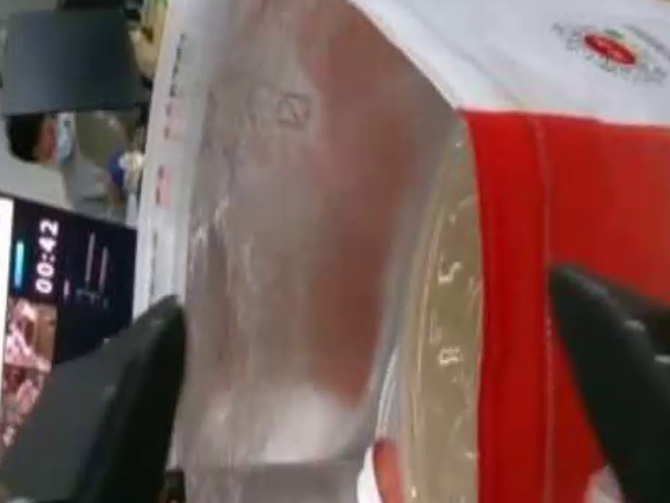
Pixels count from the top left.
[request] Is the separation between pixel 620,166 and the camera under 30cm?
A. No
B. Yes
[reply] B
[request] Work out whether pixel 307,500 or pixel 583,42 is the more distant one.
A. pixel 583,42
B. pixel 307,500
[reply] B
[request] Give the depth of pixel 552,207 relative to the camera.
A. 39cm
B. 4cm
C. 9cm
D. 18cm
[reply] D
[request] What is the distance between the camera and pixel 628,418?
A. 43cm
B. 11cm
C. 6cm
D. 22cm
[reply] B
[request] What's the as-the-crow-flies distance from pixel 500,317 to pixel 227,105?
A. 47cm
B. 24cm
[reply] B
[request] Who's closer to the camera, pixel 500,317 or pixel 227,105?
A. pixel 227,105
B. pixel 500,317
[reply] B
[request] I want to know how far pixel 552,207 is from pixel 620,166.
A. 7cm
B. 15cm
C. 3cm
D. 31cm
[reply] C
